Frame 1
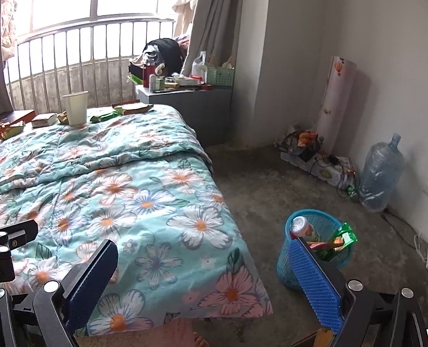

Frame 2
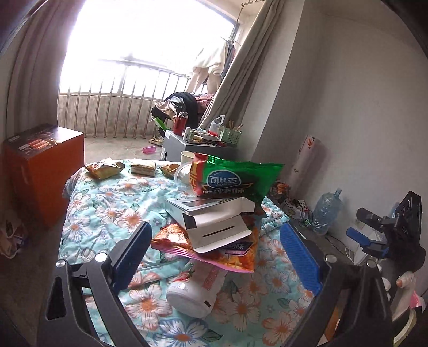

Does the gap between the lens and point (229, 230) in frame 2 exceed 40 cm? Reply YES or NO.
NO
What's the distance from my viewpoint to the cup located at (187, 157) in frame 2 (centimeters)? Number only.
44.8
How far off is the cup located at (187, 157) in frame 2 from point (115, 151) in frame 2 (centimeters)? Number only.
156.1
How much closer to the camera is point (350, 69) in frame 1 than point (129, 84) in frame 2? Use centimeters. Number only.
59.2
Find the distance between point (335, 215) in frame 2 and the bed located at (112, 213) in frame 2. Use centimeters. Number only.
177.1
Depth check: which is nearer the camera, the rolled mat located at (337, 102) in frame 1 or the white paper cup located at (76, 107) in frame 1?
white paper cup
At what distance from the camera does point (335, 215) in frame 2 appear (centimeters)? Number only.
129.8
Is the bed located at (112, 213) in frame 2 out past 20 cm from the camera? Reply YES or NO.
YES
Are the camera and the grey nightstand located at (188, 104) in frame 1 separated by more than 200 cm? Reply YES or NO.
NO
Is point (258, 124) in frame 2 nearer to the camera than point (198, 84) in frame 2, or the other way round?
point (258, 124) in frame 2
